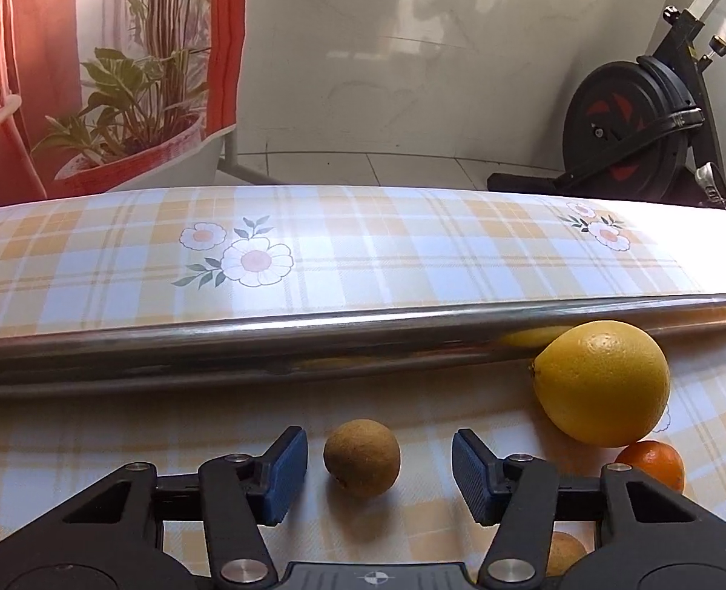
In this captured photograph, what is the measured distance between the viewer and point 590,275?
279 mm

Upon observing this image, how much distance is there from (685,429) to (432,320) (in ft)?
0.534

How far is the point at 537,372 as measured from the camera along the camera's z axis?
7.27 inches

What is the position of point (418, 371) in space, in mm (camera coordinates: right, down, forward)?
(25, 34, 201)

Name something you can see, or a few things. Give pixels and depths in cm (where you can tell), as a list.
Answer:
- exercise bike [646,121]: 93.3 cm
- long steel tube [326,339]: 17.7 cm
- tangerine [651,463]
- large yellow citrus [601,384]: 16.0 cm
- small brown round fruit [363,457]: 14.8 cm

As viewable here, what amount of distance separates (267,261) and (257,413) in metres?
0.094

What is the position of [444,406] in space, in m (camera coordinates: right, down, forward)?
(0.035, 0.048, 0.191)

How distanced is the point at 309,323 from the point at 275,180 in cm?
105.7

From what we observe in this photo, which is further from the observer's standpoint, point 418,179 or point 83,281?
point 418,179

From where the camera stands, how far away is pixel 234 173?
107.5 cm

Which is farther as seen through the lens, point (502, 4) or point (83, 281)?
point (502, 4)

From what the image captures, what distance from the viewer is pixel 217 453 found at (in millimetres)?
160

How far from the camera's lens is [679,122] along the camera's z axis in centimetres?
82.5

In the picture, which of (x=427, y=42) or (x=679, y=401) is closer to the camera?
(x=679, y=401)

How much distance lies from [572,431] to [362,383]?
94 mm

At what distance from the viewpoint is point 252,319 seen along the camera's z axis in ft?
0.573

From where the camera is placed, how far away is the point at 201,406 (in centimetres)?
17.2

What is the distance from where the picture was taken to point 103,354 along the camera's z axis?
0.155 m
